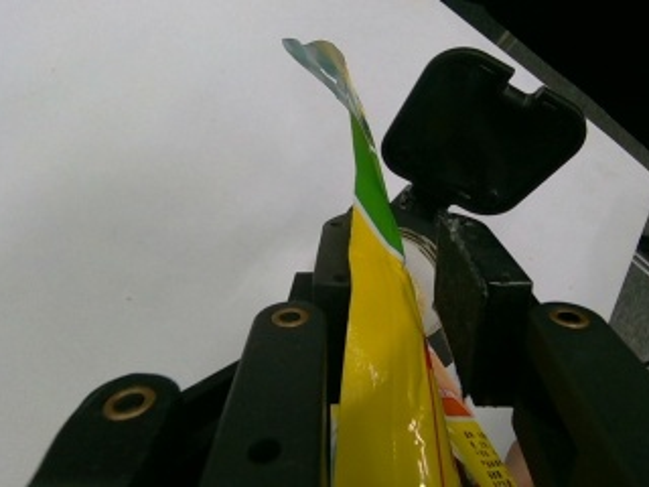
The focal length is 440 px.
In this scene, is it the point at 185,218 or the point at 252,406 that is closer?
the point at 252,406

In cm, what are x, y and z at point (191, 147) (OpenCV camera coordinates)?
(-8.7, -6.4, 29.6)

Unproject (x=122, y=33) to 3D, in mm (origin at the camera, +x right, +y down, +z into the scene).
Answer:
(-139, -145, 311)

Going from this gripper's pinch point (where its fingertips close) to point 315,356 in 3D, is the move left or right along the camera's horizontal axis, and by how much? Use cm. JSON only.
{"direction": "left", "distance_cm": 2.0}

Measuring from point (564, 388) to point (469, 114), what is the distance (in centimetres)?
14.7

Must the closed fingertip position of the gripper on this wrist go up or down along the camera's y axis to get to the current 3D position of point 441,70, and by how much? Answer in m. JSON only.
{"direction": "up", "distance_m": 0.076}

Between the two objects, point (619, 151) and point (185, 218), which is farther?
point (619, 151)

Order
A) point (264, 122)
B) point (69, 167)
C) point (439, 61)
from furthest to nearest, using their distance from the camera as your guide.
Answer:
point (264, 122)
point (69, 167)
point (439, 61)

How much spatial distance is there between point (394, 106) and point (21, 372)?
29.7cm

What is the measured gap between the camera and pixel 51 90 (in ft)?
0.939

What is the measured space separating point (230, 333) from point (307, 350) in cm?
20.6

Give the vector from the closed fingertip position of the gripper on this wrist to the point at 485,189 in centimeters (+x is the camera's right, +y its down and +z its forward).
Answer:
(6.0, -3.3, 9.8)

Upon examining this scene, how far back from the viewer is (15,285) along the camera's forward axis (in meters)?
0.246

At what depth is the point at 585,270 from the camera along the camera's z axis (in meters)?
0.338

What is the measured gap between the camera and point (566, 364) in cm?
6.1

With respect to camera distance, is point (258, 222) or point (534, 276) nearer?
point (258, 222)

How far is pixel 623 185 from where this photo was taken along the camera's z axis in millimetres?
378

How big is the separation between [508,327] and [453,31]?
386 millimetres

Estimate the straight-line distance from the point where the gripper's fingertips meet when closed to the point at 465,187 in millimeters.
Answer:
118

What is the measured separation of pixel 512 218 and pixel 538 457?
0.977 feet

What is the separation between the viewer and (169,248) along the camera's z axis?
271mm

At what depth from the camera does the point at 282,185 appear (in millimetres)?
302

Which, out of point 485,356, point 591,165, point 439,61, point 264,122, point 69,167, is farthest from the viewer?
point 591,165

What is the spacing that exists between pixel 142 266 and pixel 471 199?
0.189m

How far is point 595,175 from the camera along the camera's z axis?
374mm

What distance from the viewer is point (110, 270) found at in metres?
0.259

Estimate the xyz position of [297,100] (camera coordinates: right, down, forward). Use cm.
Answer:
(-2.0, -10.6, 32.7)
